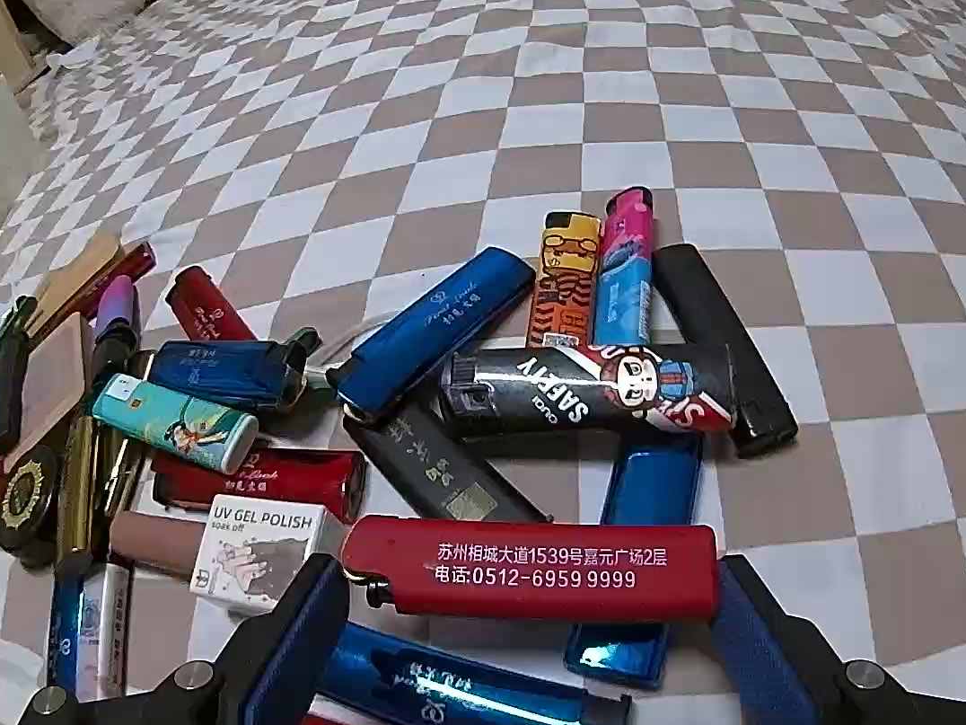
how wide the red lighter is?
about 2.0 centimetres
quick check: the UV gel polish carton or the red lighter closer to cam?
the red lighter
